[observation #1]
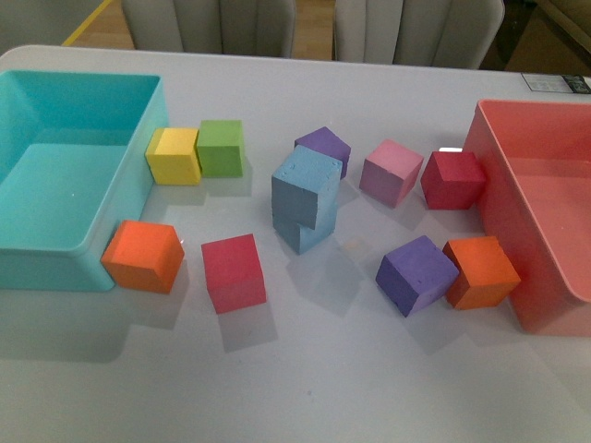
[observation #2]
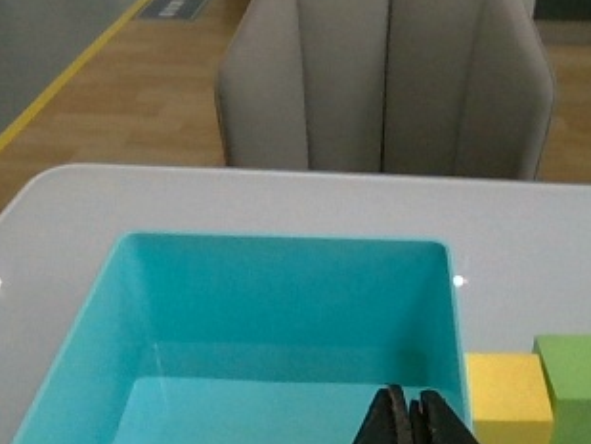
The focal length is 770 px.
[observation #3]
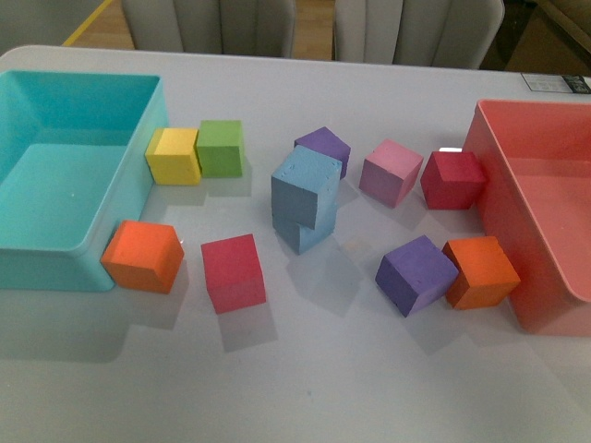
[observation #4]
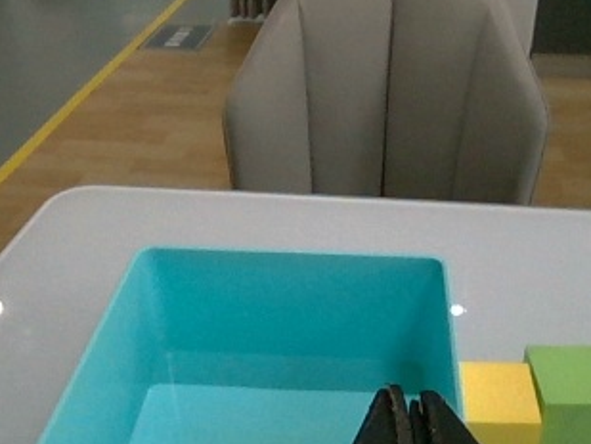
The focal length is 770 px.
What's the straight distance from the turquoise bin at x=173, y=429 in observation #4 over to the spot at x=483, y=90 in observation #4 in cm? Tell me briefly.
Somewhere around 61.6 cm.
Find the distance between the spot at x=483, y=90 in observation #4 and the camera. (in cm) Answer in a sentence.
I'd say 97.5 cm.
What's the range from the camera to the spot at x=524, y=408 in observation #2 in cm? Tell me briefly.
Roughly 45.5 cm.
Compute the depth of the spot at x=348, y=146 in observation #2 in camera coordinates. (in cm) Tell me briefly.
Around 101.9 cm.
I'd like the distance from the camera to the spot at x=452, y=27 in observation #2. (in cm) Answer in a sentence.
The depth is 95.3 cm.
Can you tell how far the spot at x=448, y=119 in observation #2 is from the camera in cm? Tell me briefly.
Close to 98.2 cm.
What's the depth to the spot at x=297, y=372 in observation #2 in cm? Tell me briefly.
57.3 cm, roughly.
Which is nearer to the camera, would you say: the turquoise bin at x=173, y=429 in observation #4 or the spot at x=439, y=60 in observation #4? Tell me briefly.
The turquoise bin at x=173, y=429 in observation #4, I think.
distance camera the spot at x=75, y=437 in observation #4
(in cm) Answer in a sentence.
The depth is 46.3 cm.
